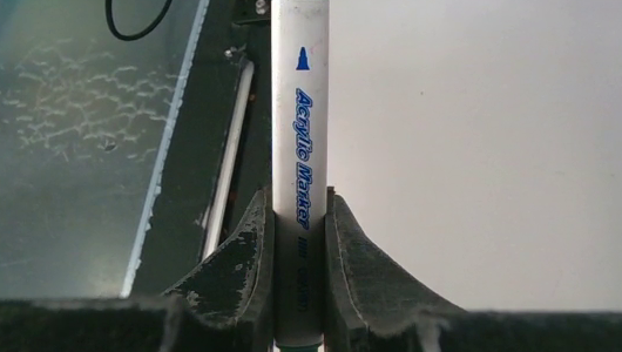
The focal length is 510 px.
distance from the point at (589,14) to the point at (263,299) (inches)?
15.6 in

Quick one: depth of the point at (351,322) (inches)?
2.6 in

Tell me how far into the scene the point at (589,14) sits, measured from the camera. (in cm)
37.8 cm

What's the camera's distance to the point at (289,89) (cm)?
11.3 cm

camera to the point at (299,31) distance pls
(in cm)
10.9 cm

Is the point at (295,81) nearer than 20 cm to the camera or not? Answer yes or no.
Yes

